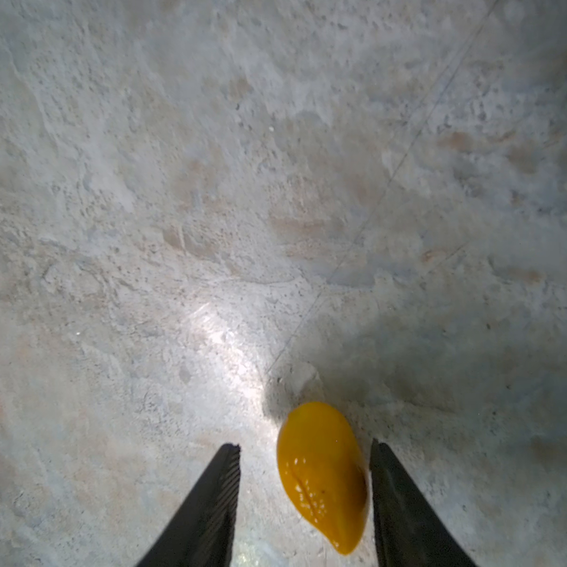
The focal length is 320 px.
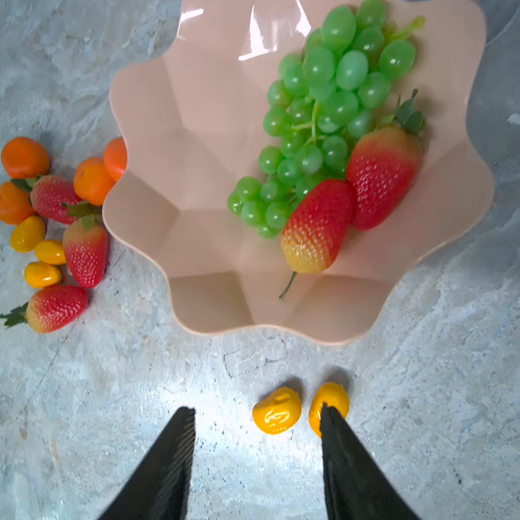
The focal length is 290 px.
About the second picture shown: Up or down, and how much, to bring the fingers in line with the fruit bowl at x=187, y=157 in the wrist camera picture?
0.047m up

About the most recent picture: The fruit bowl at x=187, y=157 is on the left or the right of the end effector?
left

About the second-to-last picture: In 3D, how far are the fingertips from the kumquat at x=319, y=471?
0.007m

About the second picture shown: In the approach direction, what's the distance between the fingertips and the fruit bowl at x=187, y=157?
0.193m

